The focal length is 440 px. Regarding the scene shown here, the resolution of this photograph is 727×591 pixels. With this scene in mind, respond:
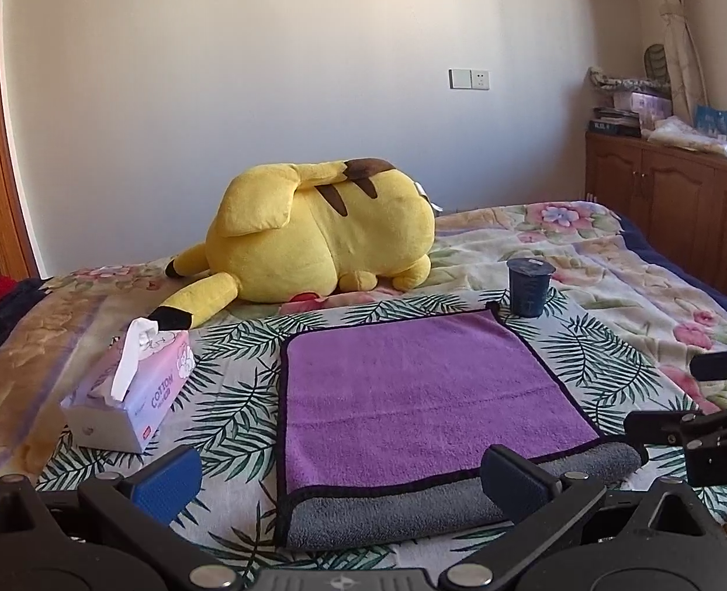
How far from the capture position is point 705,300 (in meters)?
0.62

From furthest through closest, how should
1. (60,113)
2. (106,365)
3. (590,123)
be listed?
(590,123) → (60,113) → (106,365)

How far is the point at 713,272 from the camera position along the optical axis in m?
1.12

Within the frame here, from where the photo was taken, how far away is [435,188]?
175.4 cm

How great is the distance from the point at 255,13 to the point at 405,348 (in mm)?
1508

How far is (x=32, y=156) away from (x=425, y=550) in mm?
1979

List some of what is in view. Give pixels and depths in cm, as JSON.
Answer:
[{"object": "yellow plush toy", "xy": [322, 241], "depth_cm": 68.8}, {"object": "purple towel", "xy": [428, 393], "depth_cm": 41.6}, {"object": "dark blue cup", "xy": [529, 288], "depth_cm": 54.7}, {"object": "pink tissue box", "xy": [134, 393], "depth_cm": 35.2}]

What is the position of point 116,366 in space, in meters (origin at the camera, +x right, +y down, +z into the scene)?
(-0.226, 0.060, 0.350)

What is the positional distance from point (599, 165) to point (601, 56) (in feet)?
1.81

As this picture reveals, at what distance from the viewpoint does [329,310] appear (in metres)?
0.61

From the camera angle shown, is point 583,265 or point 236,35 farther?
point 236,35

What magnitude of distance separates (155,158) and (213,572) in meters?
1.76

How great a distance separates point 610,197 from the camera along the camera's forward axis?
1.66 metres

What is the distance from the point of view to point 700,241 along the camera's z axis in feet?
3.81

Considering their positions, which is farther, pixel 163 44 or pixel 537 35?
pixel 537 35

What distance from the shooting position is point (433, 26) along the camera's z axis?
4.893ft

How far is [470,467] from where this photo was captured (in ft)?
1.05

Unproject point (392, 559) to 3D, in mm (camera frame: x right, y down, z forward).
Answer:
(21, 173, 249)
